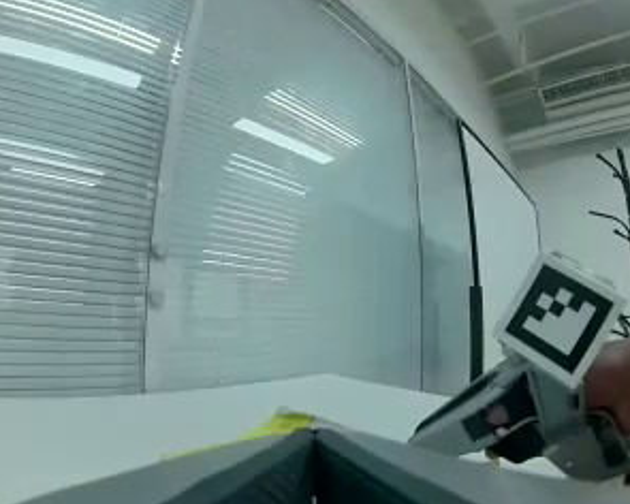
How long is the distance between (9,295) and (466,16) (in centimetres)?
328.9

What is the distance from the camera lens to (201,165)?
720 millimetres

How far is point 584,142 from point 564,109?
0.472m

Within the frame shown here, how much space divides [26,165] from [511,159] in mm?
3631

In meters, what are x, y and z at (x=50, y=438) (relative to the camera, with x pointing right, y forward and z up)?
(-0.339, 0.303, -0.237)

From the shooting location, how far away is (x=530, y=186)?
114.78 inches

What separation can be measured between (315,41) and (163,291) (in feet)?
3.395

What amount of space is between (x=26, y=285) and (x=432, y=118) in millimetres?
1895

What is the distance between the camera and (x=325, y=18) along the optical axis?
1167mm

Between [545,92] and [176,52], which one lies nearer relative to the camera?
[176,52]

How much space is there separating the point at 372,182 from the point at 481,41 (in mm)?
2373

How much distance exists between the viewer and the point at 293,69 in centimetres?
98.7

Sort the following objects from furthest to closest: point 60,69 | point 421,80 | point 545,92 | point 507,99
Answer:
1. point 507,99
2. point 545,92
3. point 421,80
4. point 60,69

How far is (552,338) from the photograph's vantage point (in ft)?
0.538

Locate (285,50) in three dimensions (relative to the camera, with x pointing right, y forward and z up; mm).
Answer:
(-95, 972, 668)

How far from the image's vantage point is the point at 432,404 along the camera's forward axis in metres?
0.565

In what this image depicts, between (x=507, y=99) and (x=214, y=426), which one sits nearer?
(x=214, y=426)

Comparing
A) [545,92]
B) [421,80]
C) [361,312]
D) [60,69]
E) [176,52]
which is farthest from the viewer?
[545,92]

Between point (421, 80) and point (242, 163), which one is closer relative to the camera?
point (242, 163)

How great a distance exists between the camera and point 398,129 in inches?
54.69

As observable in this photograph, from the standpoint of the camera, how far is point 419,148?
150.6cm

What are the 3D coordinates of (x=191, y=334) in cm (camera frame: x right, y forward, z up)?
(-26.2, 64.2, -17.3)

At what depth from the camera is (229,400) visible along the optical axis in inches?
22.86
